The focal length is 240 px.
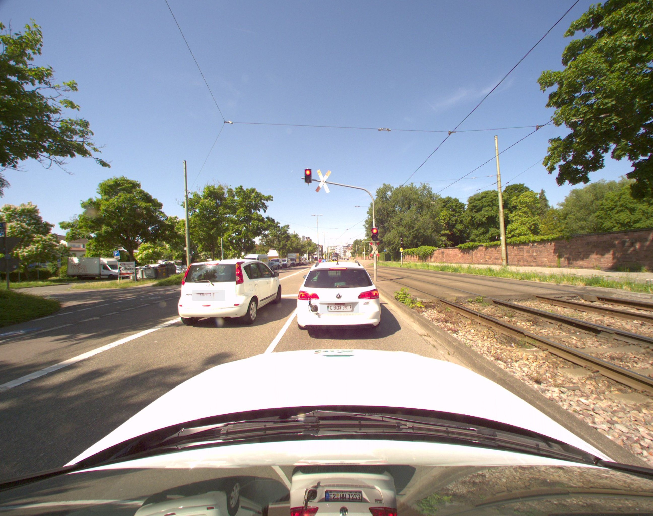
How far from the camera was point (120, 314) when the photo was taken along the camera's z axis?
776 centimetres

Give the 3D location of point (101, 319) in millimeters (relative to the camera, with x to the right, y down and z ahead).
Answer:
(-6701, 1812, 7146)

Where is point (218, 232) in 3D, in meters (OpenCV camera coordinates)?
(-11.21, -2.32, 24.23)

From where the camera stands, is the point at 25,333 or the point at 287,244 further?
the point at 287,244

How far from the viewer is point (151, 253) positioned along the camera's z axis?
48.4 metres

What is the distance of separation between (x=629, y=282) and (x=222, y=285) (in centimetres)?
1268

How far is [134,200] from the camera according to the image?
71.2 feet

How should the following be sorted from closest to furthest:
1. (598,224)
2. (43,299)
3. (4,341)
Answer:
(4,341) < (43,299) < (598,224)

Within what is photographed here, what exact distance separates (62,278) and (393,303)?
5360 cm

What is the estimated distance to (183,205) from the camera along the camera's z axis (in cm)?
2431

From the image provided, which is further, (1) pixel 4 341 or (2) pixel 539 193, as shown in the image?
(2) pixel 539 193

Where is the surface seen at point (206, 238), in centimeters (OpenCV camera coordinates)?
(-1219, -174, 2393)

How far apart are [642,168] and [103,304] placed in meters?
23.9

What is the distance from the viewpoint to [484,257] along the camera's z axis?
77.9ft

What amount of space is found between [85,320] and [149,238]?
23.3m

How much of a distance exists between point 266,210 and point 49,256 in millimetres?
25339

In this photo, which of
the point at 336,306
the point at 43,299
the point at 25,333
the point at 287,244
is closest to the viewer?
the point at 336,306

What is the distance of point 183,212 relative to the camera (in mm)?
23929

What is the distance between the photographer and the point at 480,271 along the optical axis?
14831 millimetres

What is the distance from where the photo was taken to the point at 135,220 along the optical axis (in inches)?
923

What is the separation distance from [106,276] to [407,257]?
4891cm

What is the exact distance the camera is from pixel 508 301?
7776mm

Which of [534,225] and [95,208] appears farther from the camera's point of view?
[534,225]
